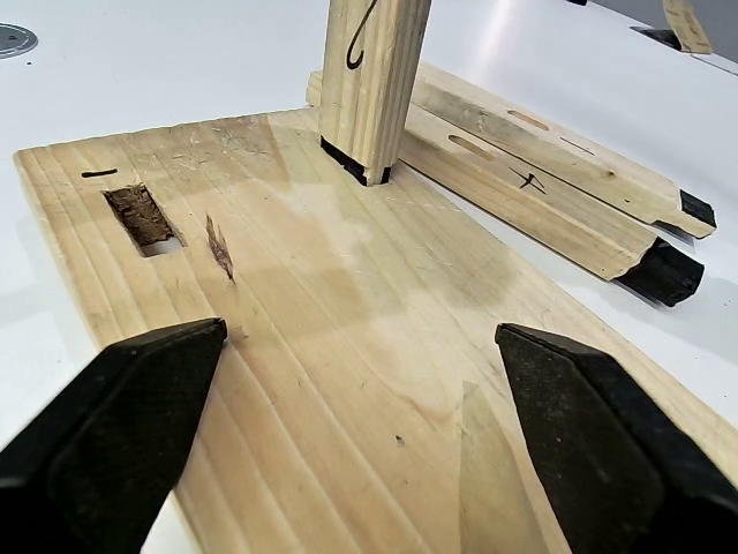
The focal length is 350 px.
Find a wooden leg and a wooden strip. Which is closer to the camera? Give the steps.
Wooden leg: pixel (375, 35), depth ≈ 13.5 cm
Wooden strip: pixel (557, 150), depth ≈ 21.0 cm
Depths: 13.5 < 21.0
Answer: wooden leg
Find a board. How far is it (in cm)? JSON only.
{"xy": [360, 432], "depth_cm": 9.1}
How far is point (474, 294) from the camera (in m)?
0.130
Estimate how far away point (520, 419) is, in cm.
8.7
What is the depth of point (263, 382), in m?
0.094
